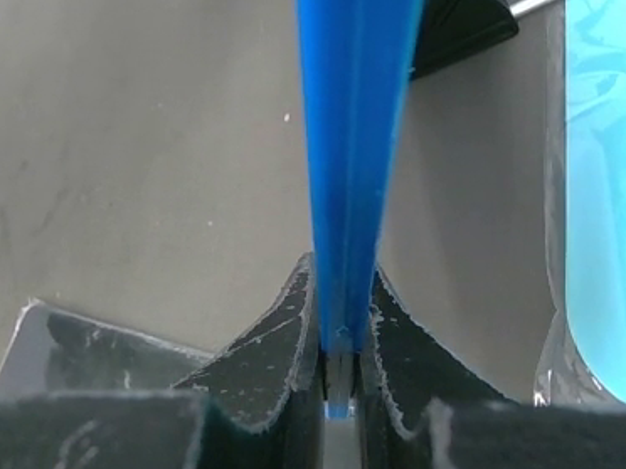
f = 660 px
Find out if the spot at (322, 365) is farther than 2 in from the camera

yes

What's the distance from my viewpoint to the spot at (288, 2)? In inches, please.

10.9 in

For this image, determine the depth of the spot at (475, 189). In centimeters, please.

21.8 cm

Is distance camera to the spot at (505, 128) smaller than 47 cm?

yes

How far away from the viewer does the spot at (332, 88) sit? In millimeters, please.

61 mm

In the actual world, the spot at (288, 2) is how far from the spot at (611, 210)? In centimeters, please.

16.0 cm

